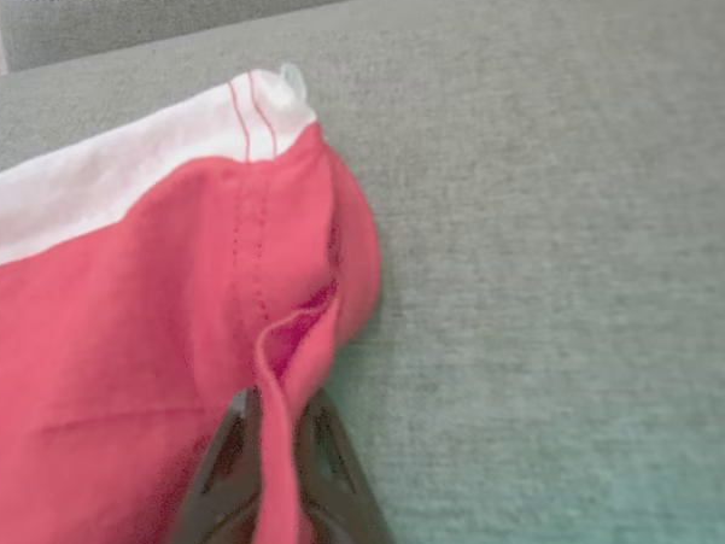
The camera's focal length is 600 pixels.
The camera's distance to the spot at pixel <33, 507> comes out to 7.3 cm.
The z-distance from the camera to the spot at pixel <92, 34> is 33.1 cm.
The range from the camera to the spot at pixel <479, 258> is 11.6 cm.
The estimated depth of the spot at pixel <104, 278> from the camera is 9.6 cm.
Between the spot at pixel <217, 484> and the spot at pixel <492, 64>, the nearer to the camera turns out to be the spot at pixel <217, 484>.
